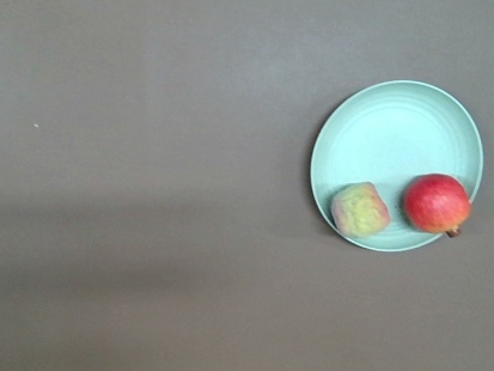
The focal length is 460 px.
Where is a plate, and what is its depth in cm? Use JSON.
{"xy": [397, 132], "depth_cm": 61.7}
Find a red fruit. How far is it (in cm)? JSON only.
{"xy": [437, 205], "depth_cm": 57.4}
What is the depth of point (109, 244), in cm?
67.1
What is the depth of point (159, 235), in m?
0.665
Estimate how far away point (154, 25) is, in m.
0.600
